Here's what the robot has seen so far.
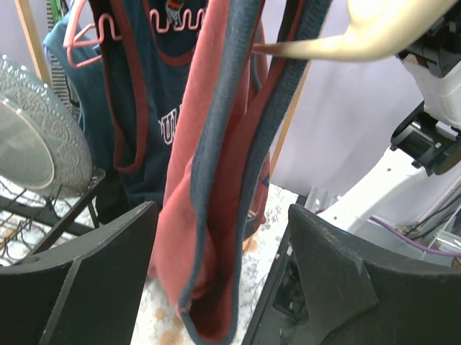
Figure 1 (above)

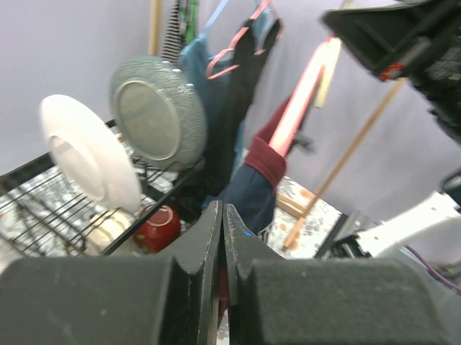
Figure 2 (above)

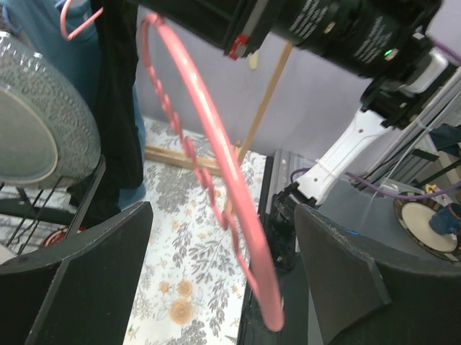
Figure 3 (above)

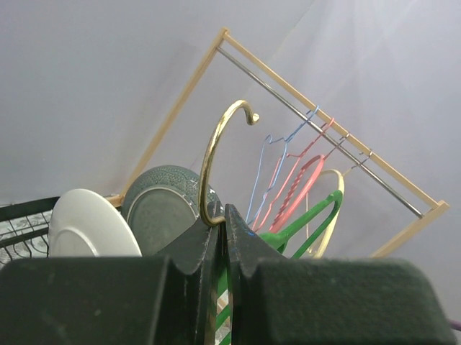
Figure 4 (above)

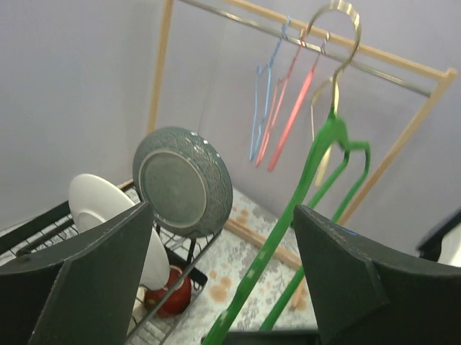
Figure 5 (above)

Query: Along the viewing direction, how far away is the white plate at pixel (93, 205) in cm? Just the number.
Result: 36.1
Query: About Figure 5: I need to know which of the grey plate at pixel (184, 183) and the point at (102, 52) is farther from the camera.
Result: point at (102, 52)
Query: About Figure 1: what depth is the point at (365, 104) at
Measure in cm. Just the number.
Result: 62.7
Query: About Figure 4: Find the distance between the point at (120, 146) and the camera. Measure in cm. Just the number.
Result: 82.0
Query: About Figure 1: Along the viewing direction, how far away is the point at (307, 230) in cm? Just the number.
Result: 11.7
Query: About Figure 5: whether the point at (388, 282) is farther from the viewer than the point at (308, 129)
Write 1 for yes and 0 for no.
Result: 0
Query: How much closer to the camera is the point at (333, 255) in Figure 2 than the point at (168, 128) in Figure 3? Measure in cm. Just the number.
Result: 19.4
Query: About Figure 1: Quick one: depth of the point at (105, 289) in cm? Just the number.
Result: 8.7
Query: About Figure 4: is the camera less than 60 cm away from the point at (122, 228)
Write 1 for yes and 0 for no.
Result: 1
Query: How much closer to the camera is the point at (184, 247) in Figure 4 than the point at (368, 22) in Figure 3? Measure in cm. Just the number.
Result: 12.0
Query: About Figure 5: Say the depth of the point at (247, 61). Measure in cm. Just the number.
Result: 89.7
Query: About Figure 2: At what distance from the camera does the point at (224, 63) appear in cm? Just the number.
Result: 56.9
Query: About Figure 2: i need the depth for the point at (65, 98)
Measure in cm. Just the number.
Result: 35.0
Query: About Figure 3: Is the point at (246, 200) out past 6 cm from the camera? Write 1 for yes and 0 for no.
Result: 1
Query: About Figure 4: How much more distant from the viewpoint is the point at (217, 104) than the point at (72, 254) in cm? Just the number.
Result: 60.5
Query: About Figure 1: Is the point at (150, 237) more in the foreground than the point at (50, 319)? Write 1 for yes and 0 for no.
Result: 0
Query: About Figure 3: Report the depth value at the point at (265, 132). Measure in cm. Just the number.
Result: 84.3
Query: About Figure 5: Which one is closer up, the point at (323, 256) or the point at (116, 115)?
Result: point at (323, 256)
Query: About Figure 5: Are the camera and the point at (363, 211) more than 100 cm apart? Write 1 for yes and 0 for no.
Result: 0
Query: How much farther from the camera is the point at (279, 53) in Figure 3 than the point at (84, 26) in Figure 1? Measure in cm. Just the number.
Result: 31.5
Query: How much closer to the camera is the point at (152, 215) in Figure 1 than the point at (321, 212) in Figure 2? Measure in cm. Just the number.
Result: 72.4
